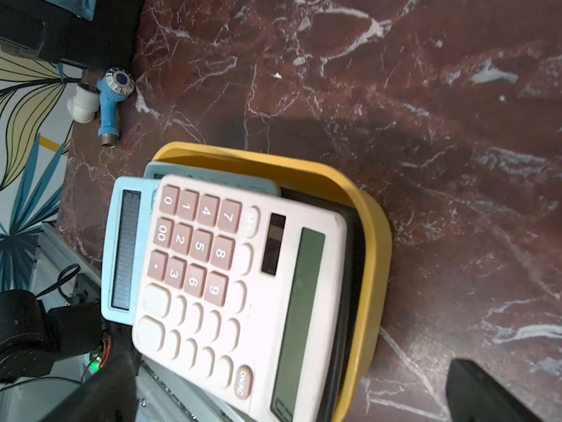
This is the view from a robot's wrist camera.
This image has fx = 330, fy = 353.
Tell me the distance between the camera and the surface at 138,228. Measure in cm. 29
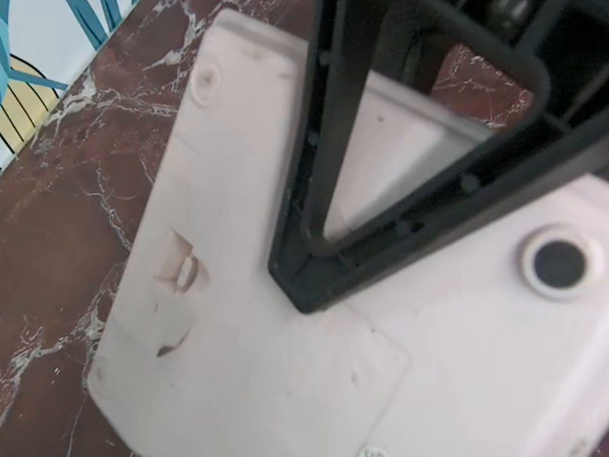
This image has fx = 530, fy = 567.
Tell me the distance between the camera and the surface at 302,441. Measure in cm. 12
